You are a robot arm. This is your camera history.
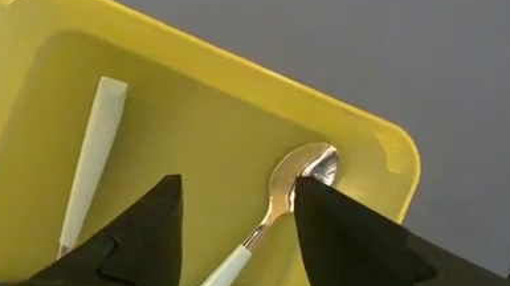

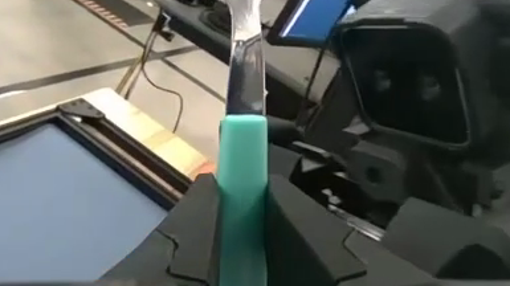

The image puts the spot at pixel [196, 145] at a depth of 99in.
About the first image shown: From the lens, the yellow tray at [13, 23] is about 7in away.
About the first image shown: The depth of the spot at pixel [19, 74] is 8in.
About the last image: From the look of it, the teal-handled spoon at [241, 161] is 4in from the camera.
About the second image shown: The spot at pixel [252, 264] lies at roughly 4in from the camera.
